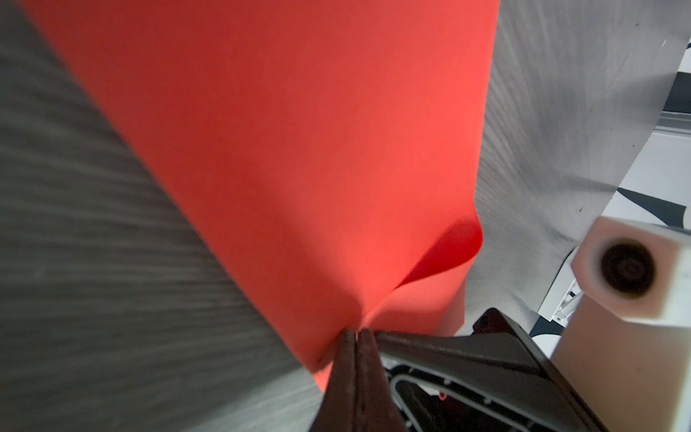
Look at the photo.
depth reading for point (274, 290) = 6.5cm
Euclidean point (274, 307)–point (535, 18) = 13.0cm
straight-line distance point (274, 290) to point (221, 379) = 2.9cm
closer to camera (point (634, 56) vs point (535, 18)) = Point (535, 18)
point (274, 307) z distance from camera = 6.7cm
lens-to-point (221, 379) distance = 6.7cm
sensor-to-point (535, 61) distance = 10.1cm
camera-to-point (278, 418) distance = 9.0cm
